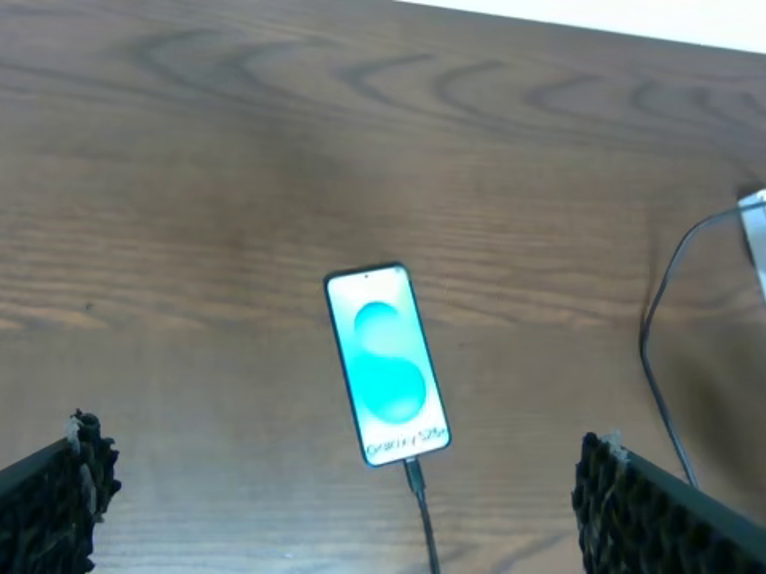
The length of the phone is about sixteen centimetres.
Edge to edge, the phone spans seven centimetres.
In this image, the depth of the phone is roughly forty-two centimetres.
